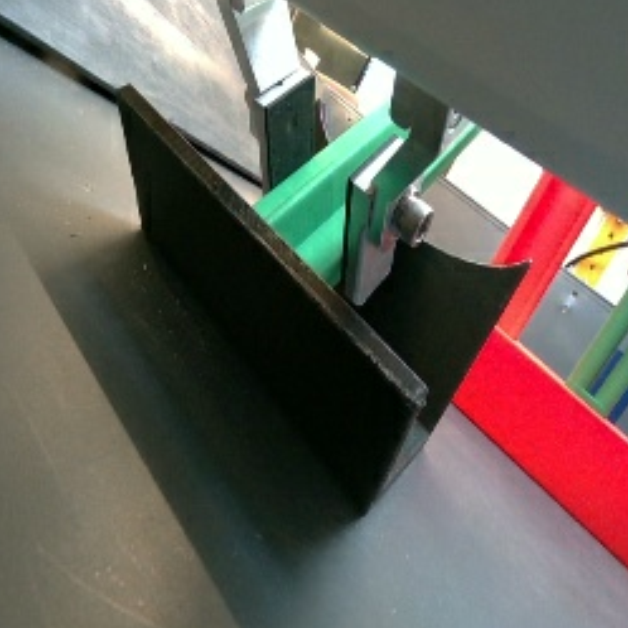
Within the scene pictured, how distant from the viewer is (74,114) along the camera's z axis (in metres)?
0.21

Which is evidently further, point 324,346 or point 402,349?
point 402,349

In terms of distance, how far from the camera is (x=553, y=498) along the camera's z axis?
0.867 ft

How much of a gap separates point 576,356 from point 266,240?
1.805ft

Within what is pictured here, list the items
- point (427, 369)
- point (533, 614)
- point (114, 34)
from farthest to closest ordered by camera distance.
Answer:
point (114, 34) → point (427, 369) → point (533, 614)

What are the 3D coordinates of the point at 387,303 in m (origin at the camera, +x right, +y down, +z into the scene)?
(0.034, -0.004, 0.184)

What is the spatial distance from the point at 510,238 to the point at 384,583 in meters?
0.25

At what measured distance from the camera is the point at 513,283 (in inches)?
6.35

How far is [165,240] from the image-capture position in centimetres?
14.3

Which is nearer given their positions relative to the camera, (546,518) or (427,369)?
(427,369)

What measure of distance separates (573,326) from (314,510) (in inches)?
21.50

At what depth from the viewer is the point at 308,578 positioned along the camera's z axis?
8.2 centimetres

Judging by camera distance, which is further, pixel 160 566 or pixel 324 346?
pixel 324 346

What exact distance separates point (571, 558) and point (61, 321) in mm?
235

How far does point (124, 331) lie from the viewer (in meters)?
0.10

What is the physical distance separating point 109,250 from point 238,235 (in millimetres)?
55

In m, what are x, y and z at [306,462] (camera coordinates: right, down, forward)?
(-0.002, 0.032, 0.113)

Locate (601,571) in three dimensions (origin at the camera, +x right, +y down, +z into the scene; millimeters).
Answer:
(154, 104, 213)

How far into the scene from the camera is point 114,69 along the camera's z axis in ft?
0.96

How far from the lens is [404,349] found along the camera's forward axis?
0.591 ft

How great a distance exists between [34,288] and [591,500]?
31.3cm

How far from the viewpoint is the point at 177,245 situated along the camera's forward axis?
136 millimetres

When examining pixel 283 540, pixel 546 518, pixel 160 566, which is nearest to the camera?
pixel 160 566
